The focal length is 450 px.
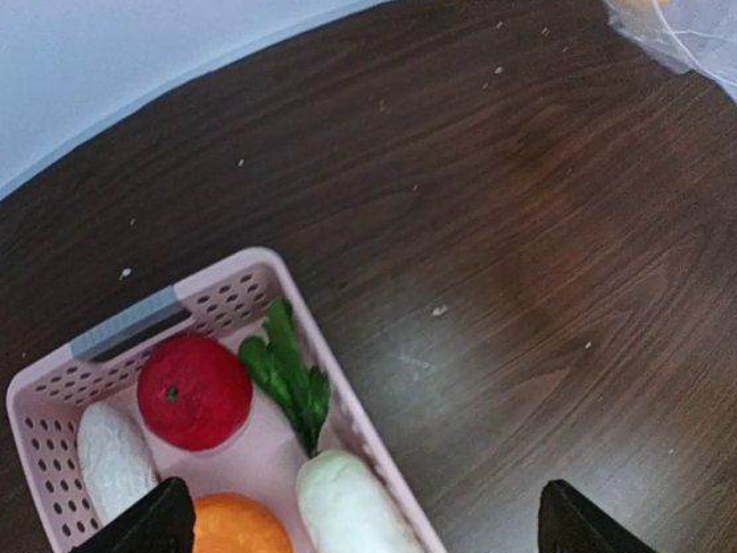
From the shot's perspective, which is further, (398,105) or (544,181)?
(398,105)

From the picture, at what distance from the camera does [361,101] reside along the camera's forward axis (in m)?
0.40

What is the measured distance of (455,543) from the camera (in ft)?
0.88

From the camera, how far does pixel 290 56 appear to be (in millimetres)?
426

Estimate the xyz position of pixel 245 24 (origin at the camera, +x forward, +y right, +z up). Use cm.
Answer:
(42.1, -13.3, 27.5)

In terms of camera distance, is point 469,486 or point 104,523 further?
point 469,486

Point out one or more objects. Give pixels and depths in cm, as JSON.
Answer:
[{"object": "red fruit", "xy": [194, 391], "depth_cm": 23.8}]

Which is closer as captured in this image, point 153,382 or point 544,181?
point 153,382

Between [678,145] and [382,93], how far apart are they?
331mm

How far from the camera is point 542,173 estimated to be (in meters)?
0.38

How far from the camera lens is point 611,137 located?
395 millimetres

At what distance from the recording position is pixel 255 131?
0.39m

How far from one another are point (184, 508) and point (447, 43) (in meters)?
0.48

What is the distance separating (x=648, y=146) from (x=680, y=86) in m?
0.15

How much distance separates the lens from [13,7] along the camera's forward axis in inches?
9.95

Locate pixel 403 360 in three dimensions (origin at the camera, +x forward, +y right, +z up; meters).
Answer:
(0.315, 0.025, -0.060)

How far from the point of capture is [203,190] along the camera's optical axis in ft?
1.20

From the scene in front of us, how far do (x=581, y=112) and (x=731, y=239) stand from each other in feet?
0.69
